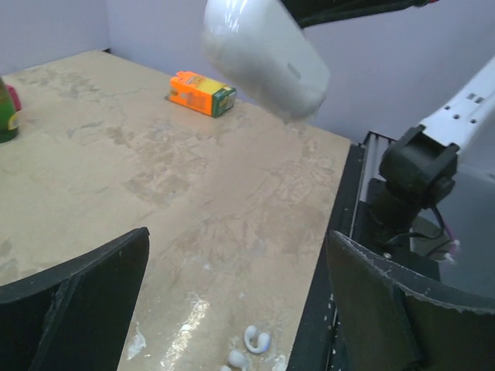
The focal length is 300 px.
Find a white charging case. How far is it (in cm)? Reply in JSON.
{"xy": [255, 42], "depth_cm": 9.6}
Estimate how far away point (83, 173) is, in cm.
44.0
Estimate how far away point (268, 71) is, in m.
0.104
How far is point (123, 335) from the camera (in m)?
0.116
